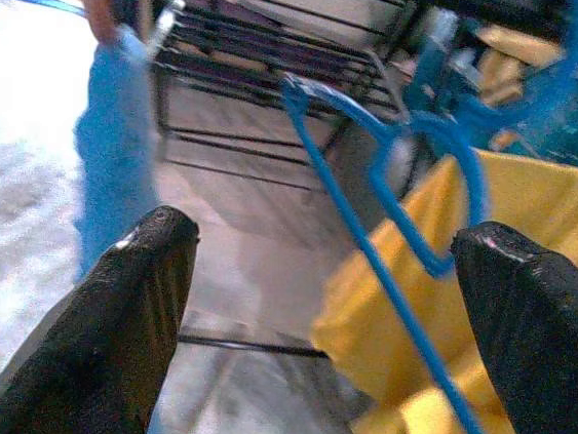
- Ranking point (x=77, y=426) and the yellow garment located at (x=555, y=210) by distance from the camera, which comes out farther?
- The yellow garment located at (x=555, y=210).
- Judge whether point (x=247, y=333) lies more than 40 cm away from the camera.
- Yes
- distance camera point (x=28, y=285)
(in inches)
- Point (x=28, y=285) sits about 33.0 in away.
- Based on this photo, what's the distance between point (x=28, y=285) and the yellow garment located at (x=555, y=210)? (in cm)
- The distance is about 90.7 cm.
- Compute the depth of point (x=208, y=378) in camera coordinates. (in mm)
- Estimated at 826 mm.
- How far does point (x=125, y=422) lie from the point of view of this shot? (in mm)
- Roughly 68 mm.
